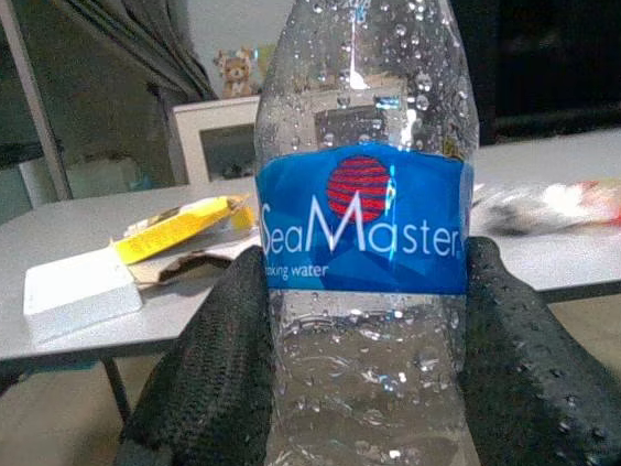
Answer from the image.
Q1. Compared with point [340, 53], is point [167, 278] farther from the camera?
A1. Yes.

Q2. Estimate depth: point [361, 433]. Give it in centimeters. Reply in plain English.
A2. Point [361, 433] is at a depth of 8.4 centimeters.

Q3. Is the distance from the camera to point [139, 263] smaller than the distance from the camera to point [122, 324]?
A3. No.

Q4. Which is further off, point [565, 269] or point [438, 313]? Reply in plain English.
A4. For point [565, 269] versus point [438, 313], the deeper object is point [565, 269].

